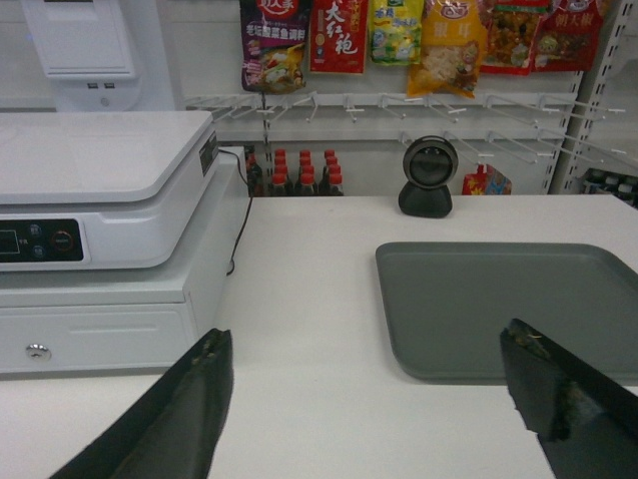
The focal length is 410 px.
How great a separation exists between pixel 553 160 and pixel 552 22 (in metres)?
0.396

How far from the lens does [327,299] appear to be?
506 mm

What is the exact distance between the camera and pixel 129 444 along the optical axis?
0.213 ft

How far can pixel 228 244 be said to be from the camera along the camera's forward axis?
54.7 centimetres

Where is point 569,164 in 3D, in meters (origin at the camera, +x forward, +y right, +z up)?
(1.219, 0.766, 0.229)

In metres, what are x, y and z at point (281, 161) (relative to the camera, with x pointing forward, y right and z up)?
(1.070, -0.096, 0.204)

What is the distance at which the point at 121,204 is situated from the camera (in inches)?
12.97

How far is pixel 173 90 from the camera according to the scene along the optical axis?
635 mm

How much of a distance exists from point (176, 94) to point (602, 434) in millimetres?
699

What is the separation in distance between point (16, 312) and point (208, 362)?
352 millimetres

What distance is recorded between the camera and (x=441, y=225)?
2.233ft

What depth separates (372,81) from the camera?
1.091 m

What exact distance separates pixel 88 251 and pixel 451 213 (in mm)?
580

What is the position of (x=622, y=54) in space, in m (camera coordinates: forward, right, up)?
(1.065, 0.806, 0.492)

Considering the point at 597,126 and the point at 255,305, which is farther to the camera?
the point at 597,126

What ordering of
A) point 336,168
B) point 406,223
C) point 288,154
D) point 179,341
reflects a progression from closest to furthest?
point 179,341, point 406,223, point 336,168, point 288,154

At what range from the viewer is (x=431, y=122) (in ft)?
3.755

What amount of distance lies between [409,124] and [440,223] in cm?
54.9

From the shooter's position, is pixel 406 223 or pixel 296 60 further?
pixel 296 60

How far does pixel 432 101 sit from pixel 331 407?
951 mm

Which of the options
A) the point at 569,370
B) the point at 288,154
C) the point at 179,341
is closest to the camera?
the point at 569,370

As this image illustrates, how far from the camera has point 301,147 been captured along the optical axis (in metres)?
1.168

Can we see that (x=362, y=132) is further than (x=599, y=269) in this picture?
Yes
